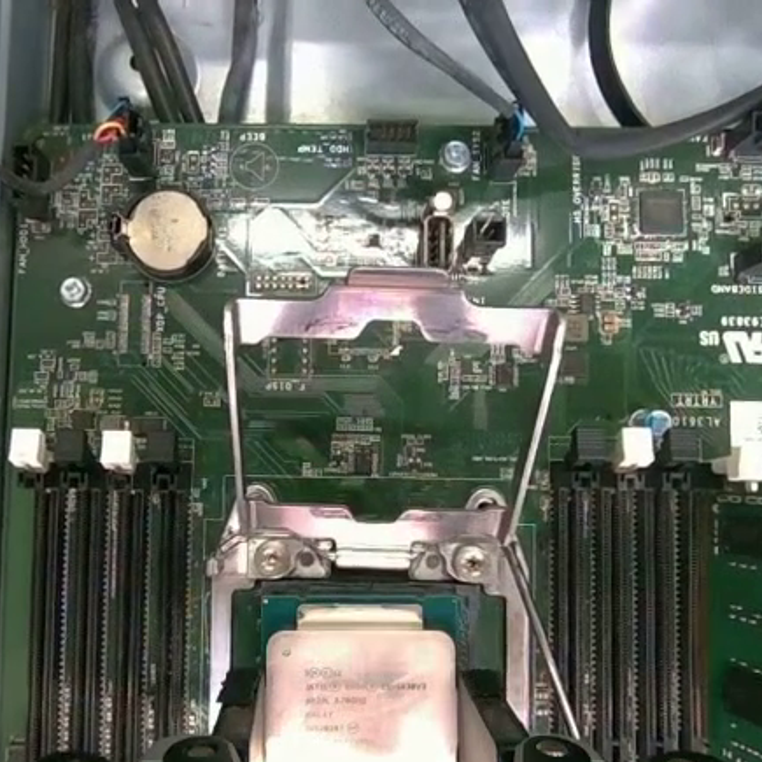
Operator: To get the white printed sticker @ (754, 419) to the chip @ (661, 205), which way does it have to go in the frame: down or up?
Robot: Up
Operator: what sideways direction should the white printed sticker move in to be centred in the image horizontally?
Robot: Left
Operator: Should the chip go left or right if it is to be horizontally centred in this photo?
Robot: Left
